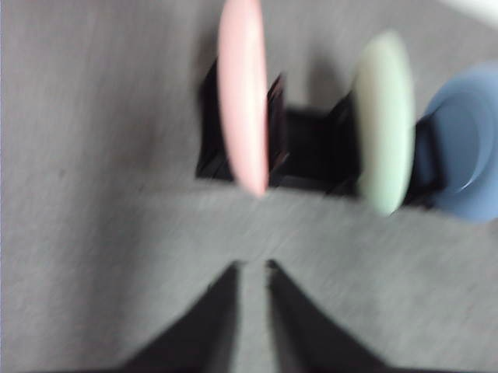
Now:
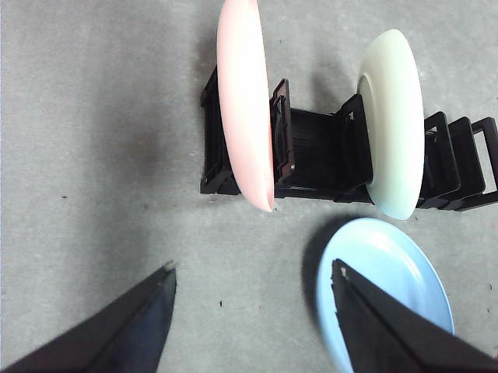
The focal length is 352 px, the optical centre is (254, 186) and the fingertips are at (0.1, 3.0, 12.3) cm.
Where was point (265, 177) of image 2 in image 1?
[260, 164]
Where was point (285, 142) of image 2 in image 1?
[280, 133]
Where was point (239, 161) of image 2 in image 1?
[234, 148]
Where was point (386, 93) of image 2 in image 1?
[378, 94]
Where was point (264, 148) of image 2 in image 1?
[260, 137]
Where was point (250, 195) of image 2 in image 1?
[244, 180]
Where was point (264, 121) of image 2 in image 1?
[261, 112]
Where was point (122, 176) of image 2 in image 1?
[119, 156]
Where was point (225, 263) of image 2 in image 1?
[216, 246]
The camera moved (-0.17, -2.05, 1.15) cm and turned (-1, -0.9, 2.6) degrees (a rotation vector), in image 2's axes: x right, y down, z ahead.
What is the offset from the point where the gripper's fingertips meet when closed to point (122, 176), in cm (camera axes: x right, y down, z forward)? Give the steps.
Match in image 1: (119, 156)
Lens distortion: small
Without the rotation = (119, 156) rotated by (1, 0.9, -2.6) degrees = (124, 156)
Shift in y = 156 − 176 = -20 px
Pixels from centre = 156 − 186 = -30 px
Depth = (focal length × move down − pixels from centre × move ahead) ÷ shift = (352 × (-2.05) − (-30) × 1.15) ÷ (-20) = (-721.6 − (-34.5)) ÷ (-20) = -687.1 ÷ (-20) = 34.4 cm
Right of the camera ≈ -12.8 cm
Down from the camera ≈ -1.1 cm
Offset = (right, down, depth) − fingertips = (-12.8, -1.1, 34.4) − (0.1, 3.0, 12.3) = (-12.9, -4.1, 22.1) cm
Would the fingertips close on that exact spot? no
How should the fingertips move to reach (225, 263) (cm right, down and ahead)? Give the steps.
Match in image 1: (216, 246)
Lens distortion: small
Without the rotation = (216, 246) rotated by (1, 0.9, -2.6) degrees = (224, 241)
Shift in y = 241 − 263 = -22 px
Pixels from centre = 241 − 186 = 55 px
Depth = (focal length × move down − pixels from centre × move ahead) ÷ shift = (352 × (-2.05) − 55 × 1.15) ÷ (-22) = (-721.6 − 63.25) ÷ (-22) = -784.85 ÷ (-22) = 35.7 cm
Right of the camera = (x − centre x) × depth ÷ focal length = (225 − 254) × 35.7 ÷ 352 = -2.9 cm
Down from the camera = (y − centre y) × depth ÷ focal length = (263 − 186) × 35.7 ÷ 352 = 7.8 cm
Offset = (right, down, depth) − fingertips = (-2.9, 7.8, 35.7) − (0.1, 3.0, 12.3) = (-3.0, 4.8, 23.4) cm
Would the fingertips close on that exact spot? no
